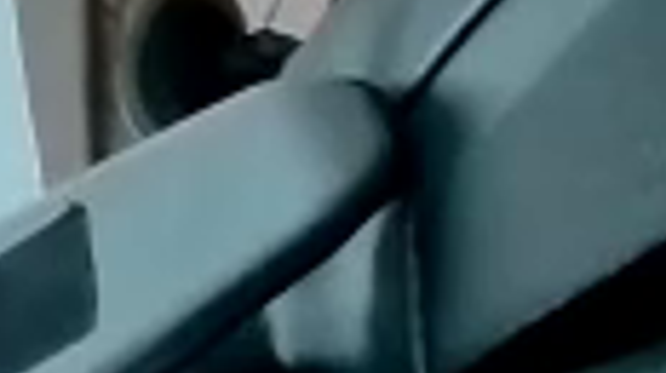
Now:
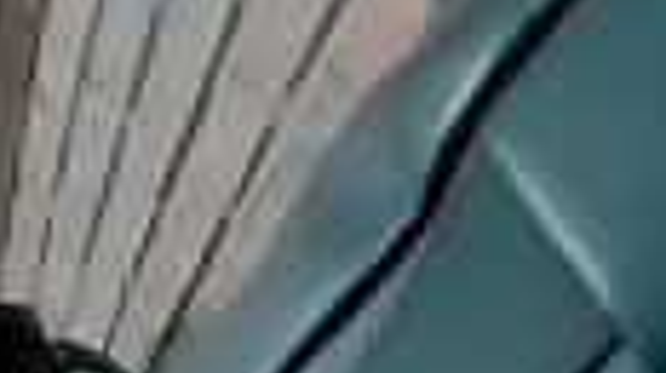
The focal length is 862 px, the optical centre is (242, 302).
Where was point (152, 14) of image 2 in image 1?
out of view
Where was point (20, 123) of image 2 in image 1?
out of view
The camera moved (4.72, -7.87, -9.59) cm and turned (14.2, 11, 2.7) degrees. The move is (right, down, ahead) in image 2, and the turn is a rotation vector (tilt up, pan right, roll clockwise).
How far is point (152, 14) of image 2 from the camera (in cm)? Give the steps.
Same point in image 1: out of view, so can't triangulate
Estimated depth ≈ 60.0 cm
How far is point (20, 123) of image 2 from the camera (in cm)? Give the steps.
Same point in image 1: out of view, so can't triangulate
Estimated depth ≈ 80.4 cm
